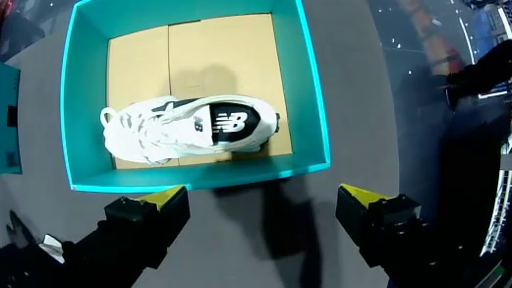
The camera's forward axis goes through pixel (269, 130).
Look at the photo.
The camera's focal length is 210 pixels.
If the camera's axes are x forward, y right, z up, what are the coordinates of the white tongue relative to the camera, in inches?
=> (10.3, -3.5, -0.8)
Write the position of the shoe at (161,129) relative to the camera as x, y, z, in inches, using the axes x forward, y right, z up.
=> (10.4, -5.5, -0.8)
